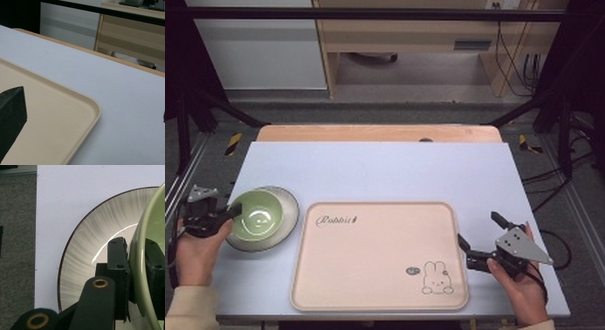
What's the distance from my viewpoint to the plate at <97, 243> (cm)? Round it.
17 centimeters.
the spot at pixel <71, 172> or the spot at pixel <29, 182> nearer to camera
The spot at pixel <71, 172>.
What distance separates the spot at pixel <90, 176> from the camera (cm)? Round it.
23 centimeters.
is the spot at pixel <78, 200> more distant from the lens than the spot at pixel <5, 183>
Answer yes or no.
No.
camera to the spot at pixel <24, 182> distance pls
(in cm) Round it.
107 centimeters.
